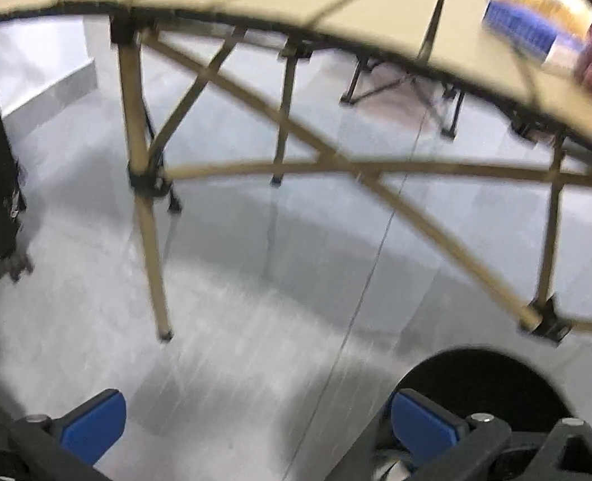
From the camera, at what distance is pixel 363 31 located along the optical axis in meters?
0.192

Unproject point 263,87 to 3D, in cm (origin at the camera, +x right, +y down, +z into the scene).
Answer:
(-9.0, -46.1, 119.6)

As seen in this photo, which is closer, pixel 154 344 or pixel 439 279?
pixel 154 344

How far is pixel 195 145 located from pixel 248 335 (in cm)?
51.9

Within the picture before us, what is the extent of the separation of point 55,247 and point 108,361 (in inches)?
10.91

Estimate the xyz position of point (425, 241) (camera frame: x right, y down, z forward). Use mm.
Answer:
(262, -3, 817)

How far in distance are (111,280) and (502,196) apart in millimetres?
923

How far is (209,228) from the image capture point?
0.765m

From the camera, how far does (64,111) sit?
40.75 inches

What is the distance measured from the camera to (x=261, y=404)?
544 millimetres

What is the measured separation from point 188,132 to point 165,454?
2.475 feet

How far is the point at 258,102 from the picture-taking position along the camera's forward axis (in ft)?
0.918

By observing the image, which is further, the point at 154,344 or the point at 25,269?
the point at 25,269

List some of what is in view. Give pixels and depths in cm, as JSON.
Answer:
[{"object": "blue pack", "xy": [520, 29], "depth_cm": 24.2}]

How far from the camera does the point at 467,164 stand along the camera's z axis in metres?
0.267

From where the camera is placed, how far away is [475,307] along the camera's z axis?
0.717 metres

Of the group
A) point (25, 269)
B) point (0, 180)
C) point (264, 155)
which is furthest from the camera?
point (264, 155)

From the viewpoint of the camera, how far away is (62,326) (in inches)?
22.83
